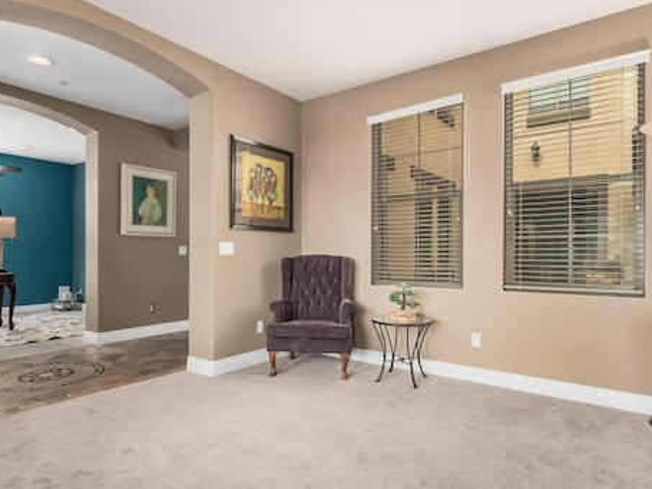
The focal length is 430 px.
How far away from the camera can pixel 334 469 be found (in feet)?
7.05

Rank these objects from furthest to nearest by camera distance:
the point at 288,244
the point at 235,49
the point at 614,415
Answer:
1. the point at 288,244
2. the point at 235,49
3. the point at 614,415

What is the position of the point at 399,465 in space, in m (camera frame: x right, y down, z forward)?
(0.37, 1.12, 2.20)

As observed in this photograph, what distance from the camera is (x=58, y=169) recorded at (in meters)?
8.15

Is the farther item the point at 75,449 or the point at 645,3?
the point at 645,3

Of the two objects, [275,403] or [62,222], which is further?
[62,222]

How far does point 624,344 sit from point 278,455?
2.52 m

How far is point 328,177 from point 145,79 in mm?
2123

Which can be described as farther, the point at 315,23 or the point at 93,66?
the point at 93,66

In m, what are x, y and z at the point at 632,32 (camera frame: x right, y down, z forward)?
(2.17, -1.50, 3.12)

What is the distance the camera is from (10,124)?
578cm

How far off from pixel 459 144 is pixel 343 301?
176cm

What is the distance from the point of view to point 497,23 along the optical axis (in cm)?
328

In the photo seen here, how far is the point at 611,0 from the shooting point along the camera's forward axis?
301 centimetres

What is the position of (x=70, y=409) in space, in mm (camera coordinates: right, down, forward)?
(-1780, 1147, 2927)

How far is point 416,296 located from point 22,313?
720cm

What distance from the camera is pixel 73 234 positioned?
8.22 m

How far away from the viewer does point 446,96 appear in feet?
12.8

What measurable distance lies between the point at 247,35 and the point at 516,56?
7.23 feet

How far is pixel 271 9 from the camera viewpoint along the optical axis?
10.0 ft

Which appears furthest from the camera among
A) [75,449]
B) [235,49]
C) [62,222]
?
[62,222]

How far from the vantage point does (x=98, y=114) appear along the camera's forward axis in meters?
5.14

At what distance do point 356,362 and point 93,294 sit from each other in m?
3.31
